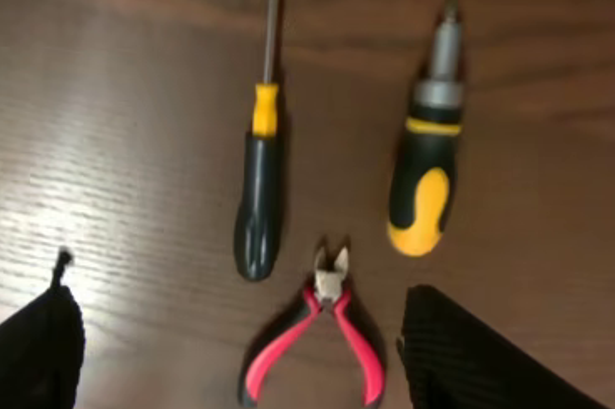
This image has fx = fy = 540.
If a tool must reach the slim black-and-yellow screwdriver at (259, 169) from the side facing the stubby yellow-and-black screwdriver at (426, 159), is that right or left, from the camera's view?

right

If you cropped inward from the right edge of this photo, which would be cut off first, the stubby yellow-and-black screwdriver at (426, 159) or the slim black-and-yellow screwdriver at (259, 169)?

the stubby yellow-and-black screwdriver

